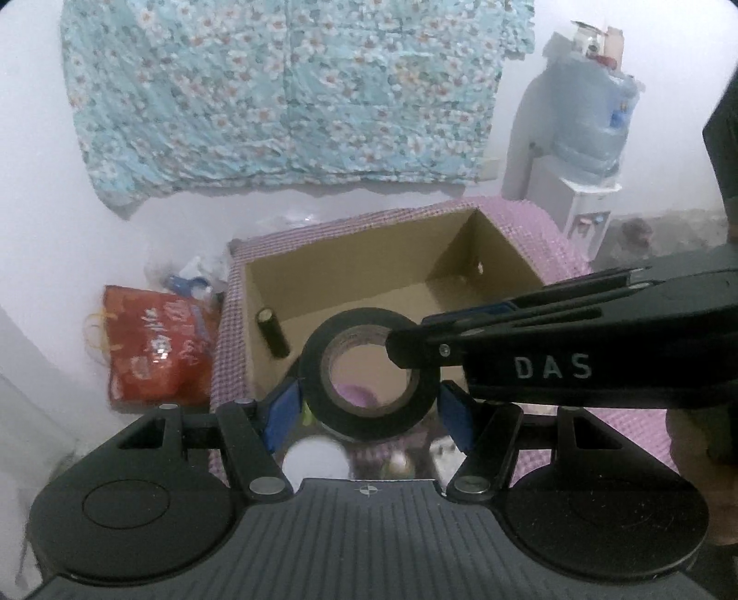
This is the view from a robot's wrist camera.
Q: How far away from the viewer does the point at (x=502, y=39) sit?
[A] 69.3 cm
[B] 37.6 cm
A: [A]
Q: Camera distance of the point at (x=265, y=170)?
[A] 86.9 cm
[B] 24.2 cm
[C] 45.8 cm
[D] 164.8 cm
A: [A]
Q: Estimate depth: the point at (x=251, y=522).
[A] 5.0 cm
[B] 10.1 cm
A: [A]
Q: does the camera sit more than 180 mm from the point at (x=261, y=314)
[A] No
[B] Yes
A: [B]
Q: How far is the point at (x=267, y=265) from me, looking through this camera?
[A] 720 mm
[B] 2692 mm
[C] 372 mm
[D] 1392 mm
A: [C]
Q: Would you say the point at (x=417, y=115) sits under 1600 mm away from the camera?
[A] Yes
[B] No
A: [A]
